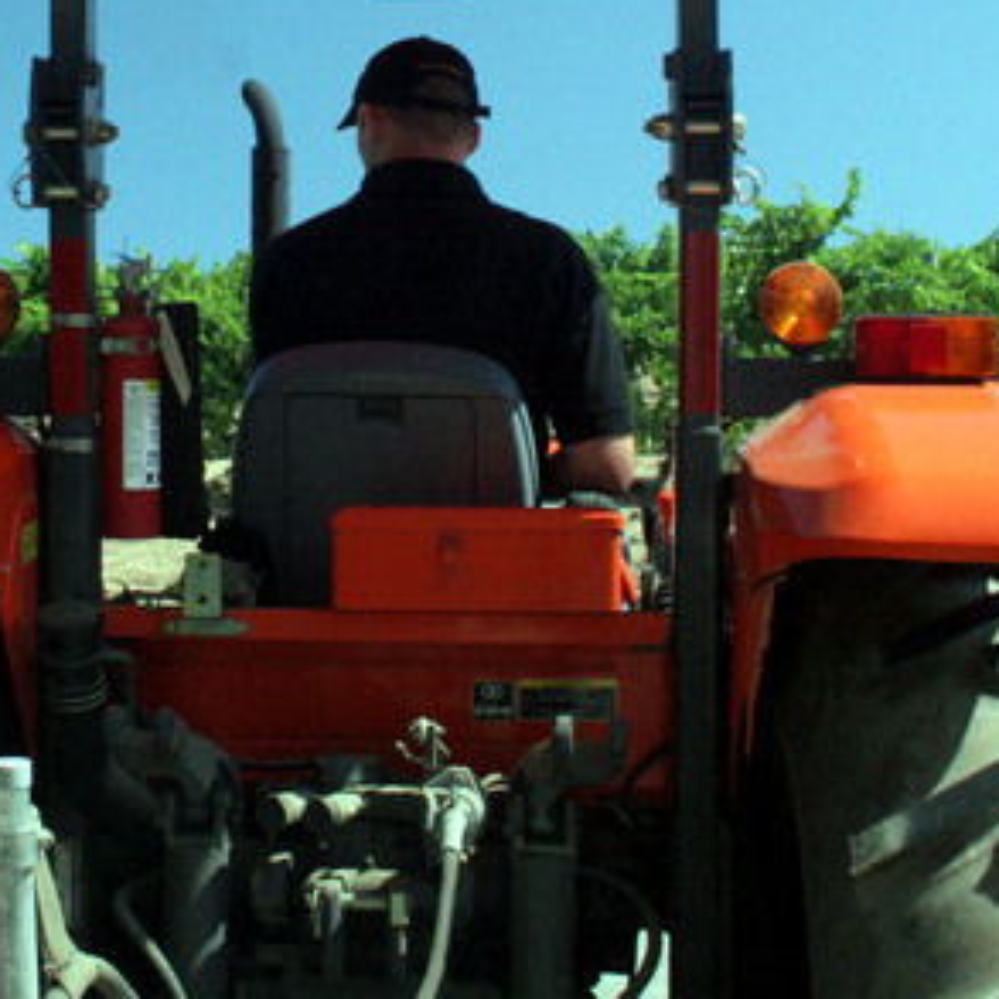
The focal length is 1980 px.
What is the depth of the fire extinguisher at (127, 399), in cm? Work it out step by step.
Opposite edges: (129, 257), (134, 540)
Physical size ≈ 37.7 cm
Apparent size = √((134 - 129)² + (540 - 257)²) = 283 px
Depth = focal length × physical size / apparent size = 1980 × 37.7 / 283 = 263.8 cm
